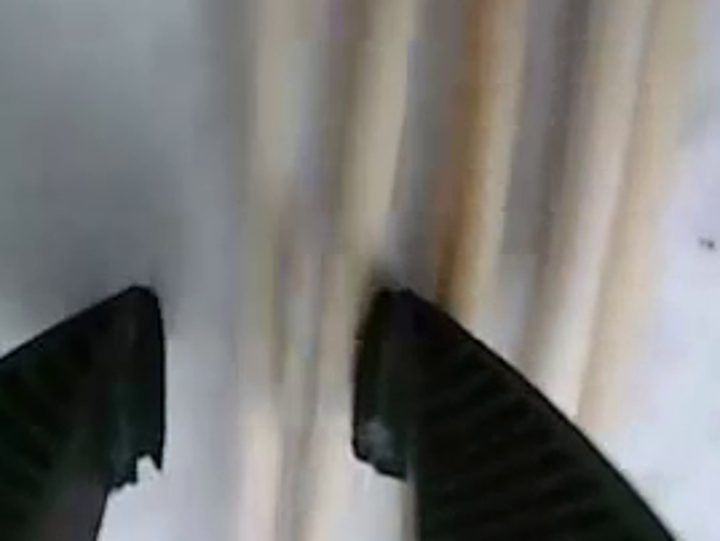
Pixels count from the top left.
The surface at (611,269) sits 145 mm from the camera.
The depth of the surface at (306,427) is 149 mm.
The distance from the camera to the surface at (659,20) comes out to 134 mm.
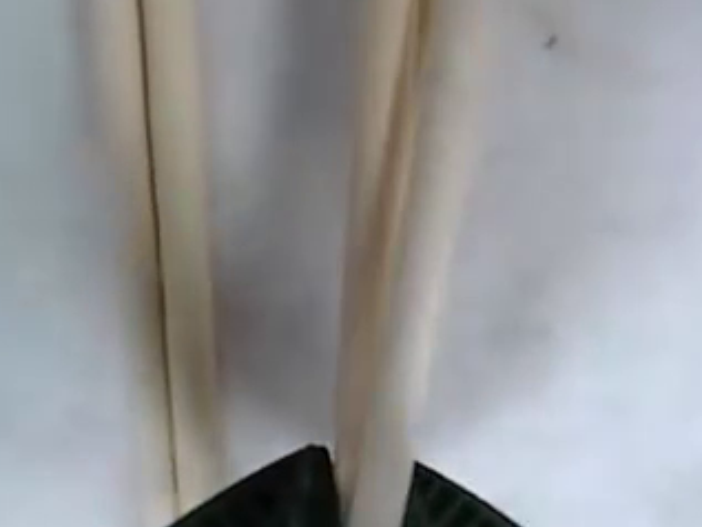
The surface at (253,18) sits 123 mm from the camera.
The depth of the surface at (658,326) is 135 mm.
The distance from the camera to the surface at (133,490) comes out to 145 mm.
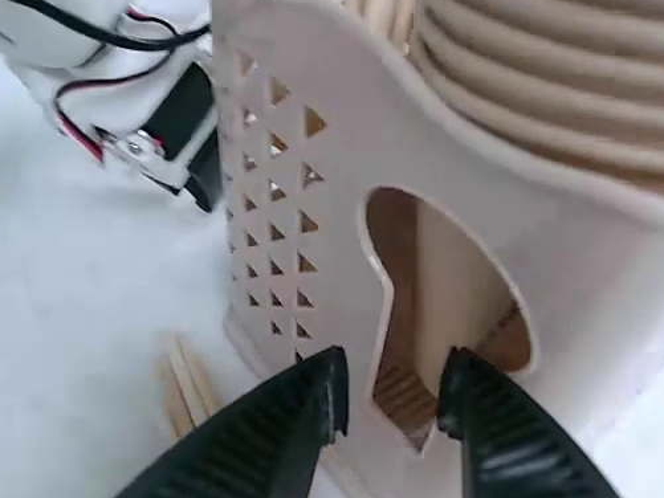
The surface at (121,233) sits 311 mm from the camera.
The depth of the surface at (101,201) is 325 mm.
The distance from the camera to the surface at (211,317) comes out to 277 mm.
